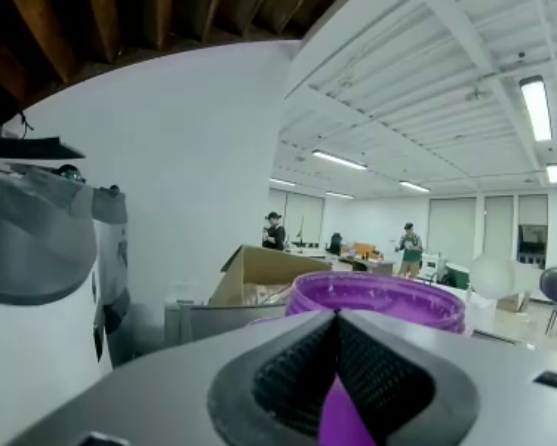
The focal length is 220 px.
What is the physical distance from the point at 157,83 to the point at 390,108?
7.892ft

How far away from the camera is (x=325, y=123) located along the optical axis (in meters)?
2.933

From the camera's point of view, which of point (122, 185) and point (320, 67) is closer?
point (122, 185)

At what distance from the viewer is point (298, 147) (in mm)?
3896

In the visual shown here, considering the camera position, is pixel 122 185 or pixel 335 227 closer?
pixel 122 185

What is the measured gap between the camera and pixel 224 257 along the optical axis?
1.564 meters

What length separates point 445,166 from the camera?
3.302 metres

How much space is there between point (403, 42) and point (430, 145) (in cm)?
219.5

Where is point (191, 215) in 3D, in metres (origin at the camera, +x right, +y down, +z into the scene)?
(-0.546, -0.041, 1.414)

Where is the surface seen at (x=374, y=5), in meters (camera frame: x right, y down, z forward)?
(0.486, -1.270, 0.865)

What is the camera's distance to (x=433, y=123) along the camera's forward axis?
7.380 ft

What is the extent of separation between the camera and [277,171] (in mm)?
4480

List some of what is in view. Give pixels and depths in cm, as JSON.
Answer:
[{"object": "cardboard box", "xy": [259, 270], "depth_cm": 106.9}]

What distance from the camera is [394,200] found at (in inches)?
191.33

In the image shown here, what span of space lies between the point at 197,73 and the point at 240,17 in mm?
439

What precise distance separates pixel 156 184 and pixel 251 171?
2.020ft

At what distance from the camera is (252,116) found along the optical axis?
1488 millimetres
